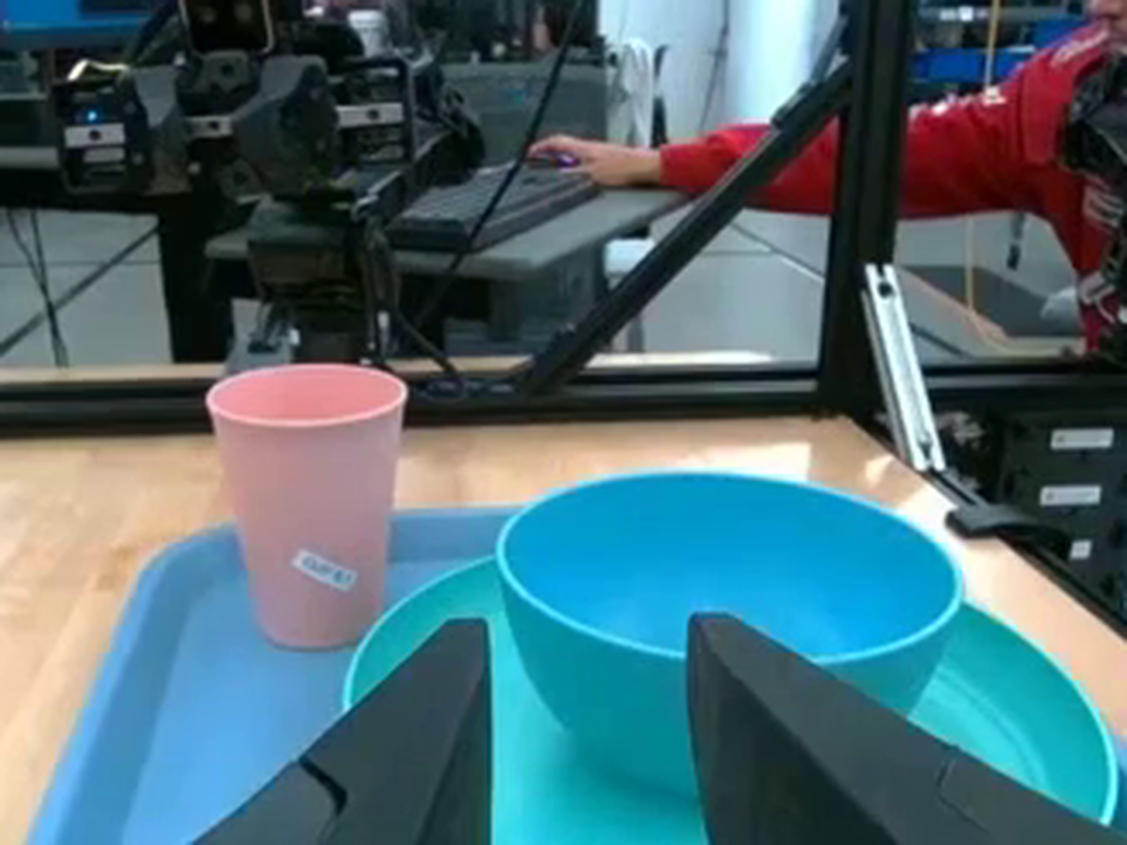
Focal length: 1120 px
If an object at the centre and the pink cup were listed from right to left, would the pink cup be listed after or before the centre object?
after
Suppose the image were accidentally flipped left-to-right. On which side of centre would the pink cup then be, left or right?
right
